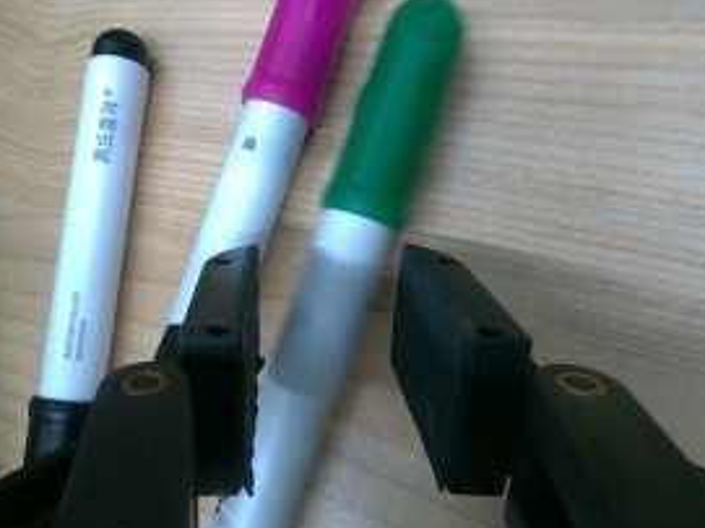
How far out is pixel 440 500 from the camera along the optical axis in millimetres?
110

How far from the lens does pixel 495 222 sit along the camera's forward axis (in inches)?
4.59

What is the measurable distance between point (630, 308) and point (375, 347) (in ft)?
0.153

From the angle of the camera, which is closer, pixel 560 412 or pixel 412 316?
pixel 560 412

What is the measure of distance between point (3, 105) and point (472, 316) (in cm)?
15.0

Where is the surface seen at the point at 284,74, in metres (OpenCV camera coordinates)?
(-0.014, -0.040, 0.118)

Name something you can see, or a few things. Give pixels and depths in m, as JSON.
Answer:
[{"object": "green-capped marker", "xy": [357, 245], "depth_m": 0.111}]

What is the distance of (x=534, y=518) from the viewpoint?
0.229 feet

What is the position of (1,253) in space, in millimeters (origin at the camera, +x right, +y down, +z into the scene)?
(-97, -3, 144)

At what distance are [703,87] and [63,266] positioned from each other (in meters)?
0.134

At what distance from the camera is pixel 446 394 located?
0.253ft

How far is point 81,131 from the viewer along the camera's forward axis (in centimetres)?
12.7

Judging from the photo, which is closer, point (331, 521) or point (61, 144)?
point (331, 521)

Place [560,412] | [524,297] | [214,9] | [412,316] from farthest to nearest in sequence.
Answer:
[214,9] > [524,297] > [412,316] > [560,412]

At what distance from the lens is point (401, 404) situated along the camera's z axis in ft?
0.376

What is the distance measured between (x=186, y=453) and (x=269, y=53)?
0.091 meters

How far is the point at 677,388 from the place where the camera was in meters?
0.105

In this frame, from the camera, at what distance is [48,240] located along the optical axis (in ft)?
0.461
